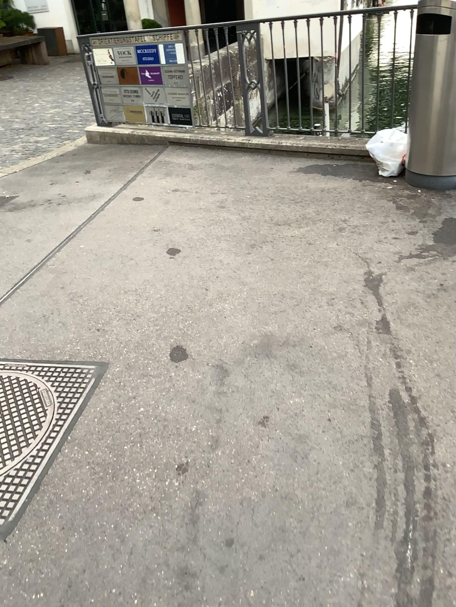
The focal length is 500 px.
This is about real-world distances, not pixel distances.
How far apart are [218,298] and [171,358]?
51 cm

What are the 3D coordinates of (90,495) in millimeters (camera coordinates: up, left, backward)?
(-624, 445, -1622)

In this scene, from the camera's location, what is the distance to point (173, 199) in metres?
3.98

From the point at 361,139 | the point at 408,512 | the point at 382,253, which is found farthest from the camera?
the point at 361,139

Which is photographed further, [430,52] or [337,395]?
[430,52]

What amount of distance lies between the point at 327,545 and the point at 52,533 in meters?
0.81

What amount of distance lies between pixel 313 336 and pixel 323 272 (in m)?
0.59

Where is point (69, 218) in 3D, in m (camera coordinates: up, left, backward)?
(0.64, 1.22, -3.86)

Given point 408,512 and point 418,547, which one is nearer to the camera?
point 418,547

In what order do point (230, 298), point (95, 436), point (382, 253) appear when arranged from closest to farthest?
1. point (95, 436)
2. point (230, 298)
3. point (382, 253)

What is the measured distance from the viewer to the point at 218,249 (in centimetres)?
311

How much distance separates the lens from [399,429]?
1734 millimetres

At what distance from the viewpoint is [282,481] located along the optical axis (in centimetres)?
160

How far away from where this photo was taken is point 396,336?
218 centimetres

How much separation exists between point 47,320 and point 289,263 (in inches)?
52.6

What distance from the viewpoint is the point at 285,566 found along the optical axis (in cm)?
136

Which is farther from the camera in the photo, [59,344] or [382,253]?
[382,253]

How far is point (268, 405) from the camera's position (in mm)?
1902

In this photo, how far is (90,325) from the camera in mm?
2498

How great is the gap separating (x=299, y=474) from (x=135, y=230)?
2.33 meters

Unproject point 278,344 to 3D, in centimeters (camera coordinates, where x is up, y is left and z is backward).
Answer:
(-19, -22, -223)

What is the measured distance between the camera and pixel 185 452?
1740mm

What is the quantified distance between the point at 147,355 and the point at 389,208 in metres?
2.01
